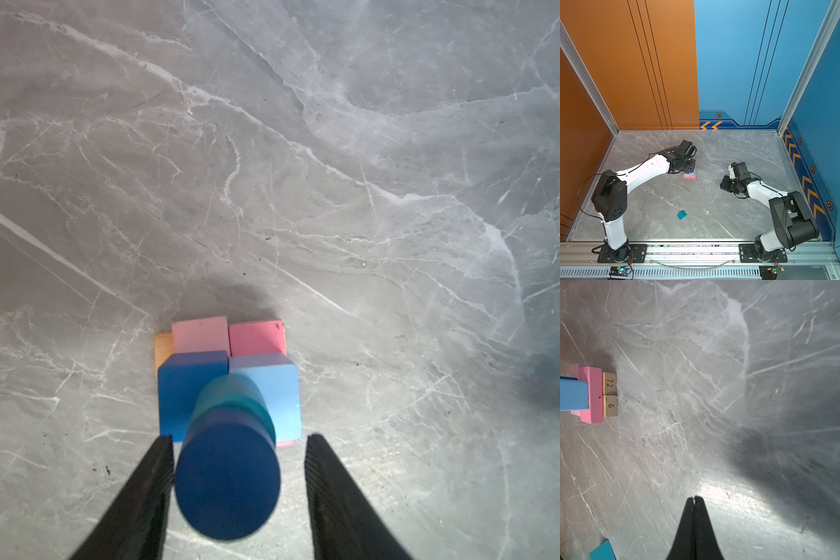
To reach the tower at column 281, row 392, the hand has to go right.
